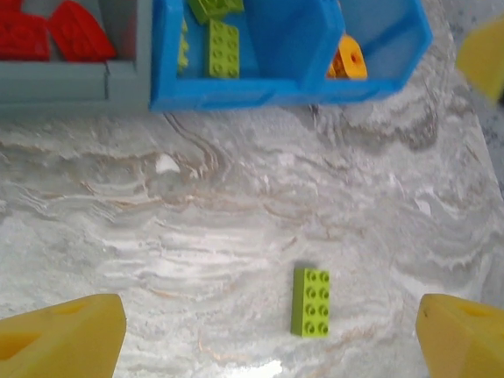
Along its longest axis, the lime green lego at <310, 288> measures 0.062m.
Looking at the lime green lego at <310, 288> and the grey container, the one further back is the lime green lego.
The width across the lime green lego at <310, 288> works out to 0.036m.
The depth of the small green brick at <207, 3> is 0.347m.
